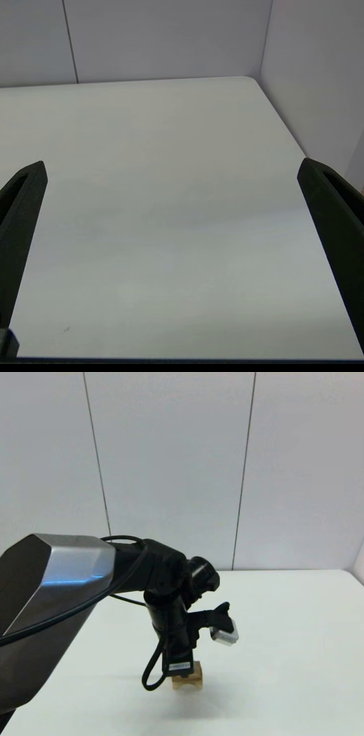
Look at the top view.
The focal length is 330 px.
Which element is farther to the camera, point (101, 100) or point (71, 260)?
point (101, 100)

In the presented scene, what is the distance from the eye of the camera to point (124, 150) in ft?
1.603

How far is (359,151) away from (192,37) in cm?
38.5

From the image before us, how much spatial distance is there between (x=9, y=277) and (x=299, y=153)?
0.465 metres

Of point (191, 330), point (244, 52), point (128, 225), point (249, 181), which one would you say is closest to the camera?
point (191, 330)

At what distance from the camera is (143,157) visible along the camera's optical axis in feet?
1.560

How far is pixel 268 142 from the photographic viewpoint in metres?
0.512

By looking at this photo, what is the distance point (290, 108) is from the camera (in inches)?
21.53

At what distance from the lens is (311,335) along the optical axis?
0.924 feet

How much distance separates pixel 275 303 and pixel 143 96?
458 mm

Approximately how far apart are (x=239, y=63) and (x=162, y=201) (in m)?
0.399

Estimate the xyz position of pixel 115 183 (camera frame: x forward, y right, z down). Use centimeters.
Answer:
(42.8, -8.9, 0.2)

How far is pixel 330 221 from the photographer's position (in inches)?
4.23

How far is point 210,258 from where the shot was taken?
1.110ft

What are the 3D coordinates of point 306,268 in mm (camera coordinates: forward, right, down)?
(334, 120, 84)

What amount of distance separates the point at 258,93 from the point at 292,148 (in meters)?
0.189

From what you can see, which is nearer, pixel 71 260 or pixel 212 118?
pixel 71 260

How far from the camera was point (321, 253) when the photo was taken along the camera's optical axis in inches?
13.75

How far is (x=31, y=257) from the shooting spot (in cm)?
32.8

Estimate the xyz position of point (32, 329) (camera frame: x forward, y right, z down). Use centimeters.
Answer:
(27.0, -13.1, 12.9)

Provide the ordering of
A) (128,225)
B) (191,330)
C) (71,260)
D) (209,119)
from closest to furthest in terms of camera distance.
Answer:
(191,330) < (71,260) < (128,225) < (209,119)

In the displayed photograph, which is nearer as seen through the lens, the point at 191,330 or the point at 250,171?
the point at 191,330

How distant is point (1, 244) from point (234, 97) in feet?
1.963
